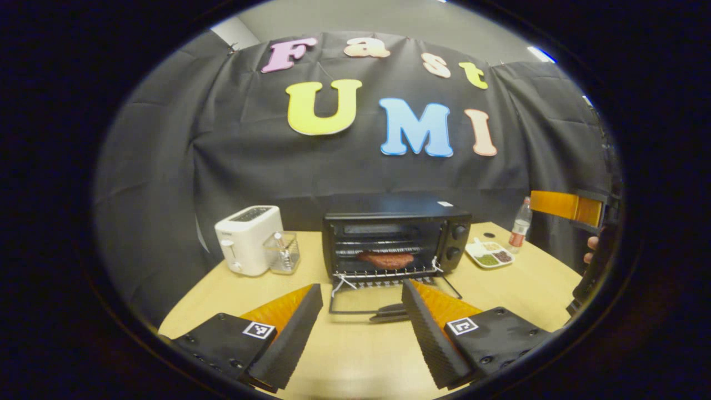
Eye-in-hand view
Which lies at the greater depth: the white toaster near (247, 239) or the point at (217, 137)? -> The point at (217, 137)
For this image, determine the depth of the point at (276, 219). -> 57.5 centimetres
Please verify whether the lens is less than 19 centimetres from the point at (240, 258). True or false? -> False
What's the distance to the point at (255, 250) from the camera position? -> 42.6 centimetres
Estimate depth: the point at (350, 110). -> 69.5 centimetres
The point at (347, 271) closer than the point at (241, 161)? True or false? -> True
